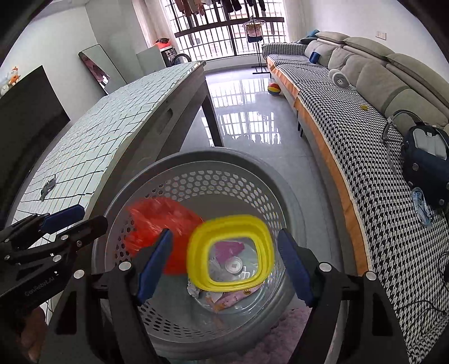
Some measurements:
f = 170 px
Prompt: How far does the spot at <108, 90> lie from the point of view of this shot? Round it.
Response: I'd say 154 centimeters.

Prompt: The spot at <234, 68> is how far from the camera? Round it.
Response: Approximately 299 centimeters.

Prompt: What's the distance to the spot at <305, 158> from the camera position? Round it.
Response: 114 centimeters from the camera.

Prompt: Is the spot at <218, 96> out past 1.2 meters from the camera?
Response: Yes.

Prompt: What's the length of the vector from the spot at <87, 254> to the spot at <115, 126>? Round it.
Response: 31 centimeters or so.

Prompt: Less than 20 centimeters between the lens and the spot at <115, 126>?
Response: No.

